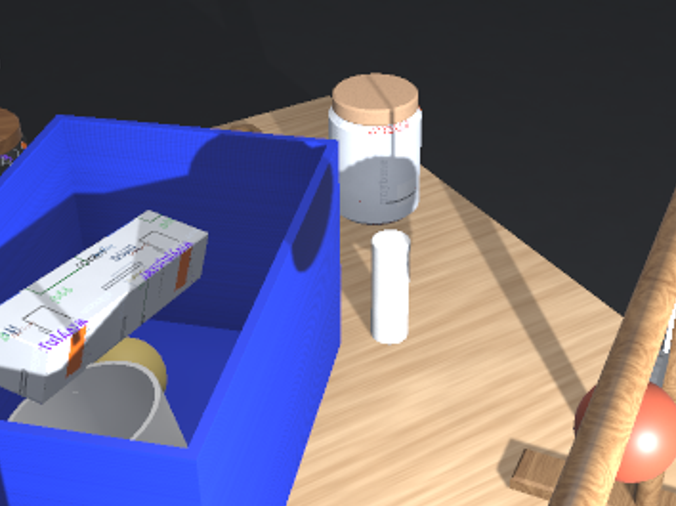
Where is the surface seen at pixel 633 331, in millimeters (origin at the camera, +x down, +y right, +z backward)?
(26, 100, -378)

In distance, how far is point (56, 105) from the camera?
8.262 feet

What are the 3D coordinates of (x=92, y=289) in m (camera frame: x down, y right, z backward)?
(0.021, -0.141, -0.637)

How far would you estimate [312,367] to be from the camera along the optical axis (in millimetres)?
726

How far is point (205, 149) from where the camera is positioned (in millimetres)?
750

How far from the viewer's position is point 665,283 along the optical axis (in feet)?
1.316

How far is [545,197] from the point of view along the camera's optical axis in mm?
2163

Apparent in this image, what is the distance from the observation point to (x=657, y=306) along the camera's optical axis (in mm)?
390

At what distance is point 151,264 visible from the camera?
678 mm

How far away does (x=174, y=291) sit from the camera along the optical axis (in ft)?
2.334

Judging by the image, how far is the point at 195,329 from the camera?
0.836m

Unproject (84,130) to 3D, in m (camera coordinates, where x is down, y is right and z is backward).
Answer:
(-0.084, -0.175, -0.762)
